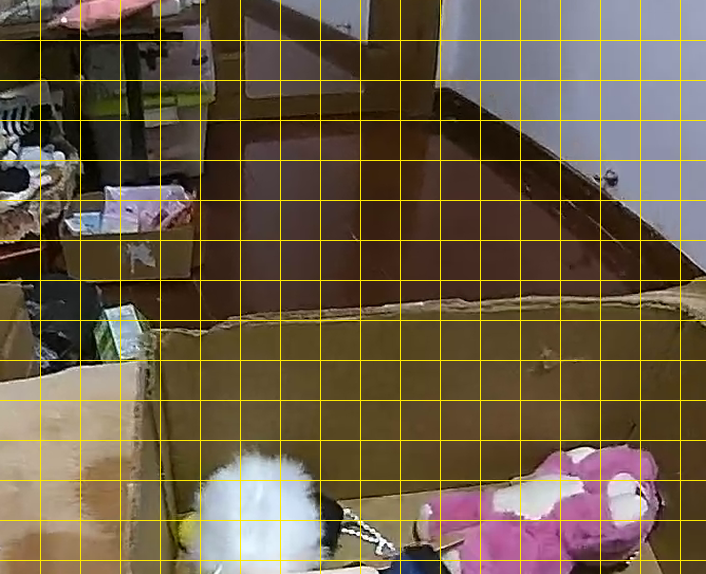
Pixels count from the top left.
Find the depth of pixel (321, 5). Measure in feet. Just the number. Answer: 6
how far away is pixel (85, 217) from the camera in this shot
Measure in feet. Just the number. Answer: 4
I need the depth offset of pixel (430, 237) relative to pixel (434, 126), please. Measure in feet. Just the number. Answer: -2
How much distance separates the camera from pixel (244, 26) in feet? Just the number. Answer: 6
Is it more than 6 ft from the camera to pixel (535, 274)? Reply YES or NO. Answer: NO.
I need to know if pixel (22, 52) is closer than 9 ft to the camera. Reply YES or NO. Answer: YES.
